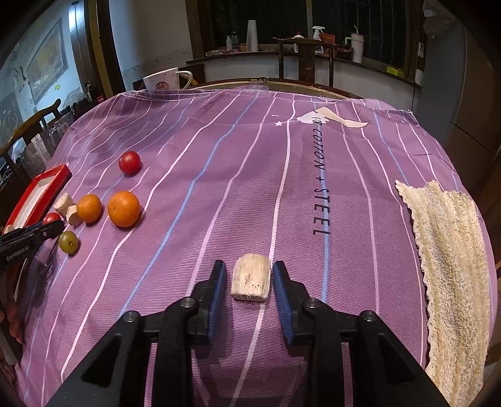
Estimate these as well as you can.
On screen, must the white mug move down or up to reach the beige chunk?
down
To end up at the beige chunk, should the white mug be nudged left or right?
right
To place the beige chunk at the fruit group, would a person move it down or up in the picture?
up
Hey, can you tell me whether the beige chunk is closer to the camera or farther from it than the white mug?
closer
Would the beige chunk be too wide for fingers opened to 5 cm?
no
